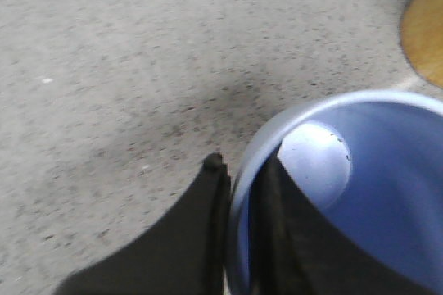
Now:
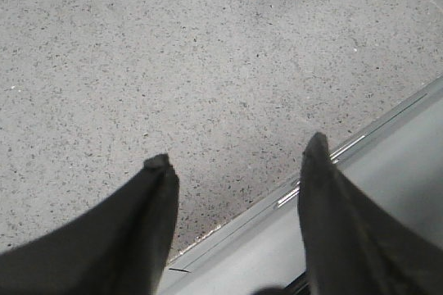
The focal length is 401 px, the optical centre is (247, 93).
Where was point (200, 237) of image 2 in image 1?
out of view
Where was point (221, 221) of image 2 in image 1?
out of view
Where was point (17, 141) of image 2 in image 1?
out of view
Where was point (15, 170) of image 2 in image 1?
out of view
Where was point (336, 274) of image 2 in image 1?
on the gripper
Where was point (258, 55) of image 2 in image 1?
out of view
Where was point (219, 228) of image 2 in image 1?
out of view
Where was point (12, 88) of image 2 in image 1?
out of view
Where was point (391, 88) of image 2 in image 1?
out of view
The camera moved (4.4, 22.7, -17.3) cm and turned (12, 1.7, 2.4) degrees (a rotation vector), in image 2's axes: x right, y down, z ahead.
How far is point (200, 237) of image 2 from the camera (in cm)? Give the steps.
Match in image 1: out of view, so can't triangulate
Estimated depth ≈ 31.3 cm
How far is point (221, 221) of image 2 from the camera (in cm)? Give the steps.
Match in image 1: out of view, so can't triangulate
Estimated depth ≈ 31.8 cm
